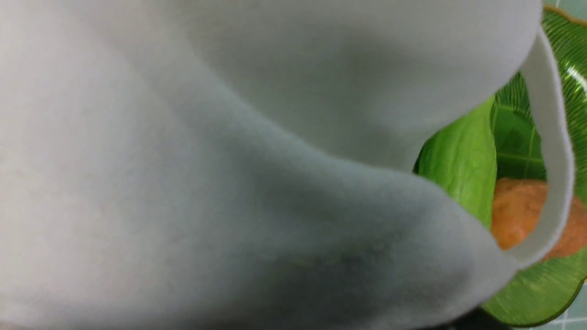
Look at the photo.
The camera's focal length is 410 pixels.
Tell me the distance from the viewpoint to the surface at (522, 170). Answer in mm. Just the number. 347
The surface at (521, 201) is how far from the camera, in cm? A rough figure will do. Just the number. 29
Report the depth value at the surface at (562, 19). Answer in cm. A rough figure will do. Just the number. 33
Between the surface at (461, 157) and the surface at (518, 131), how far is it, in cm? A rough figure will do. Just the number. 11
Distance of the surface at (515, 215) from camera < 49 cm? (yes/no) yes
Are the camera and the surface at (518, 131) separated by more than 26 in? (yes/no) no
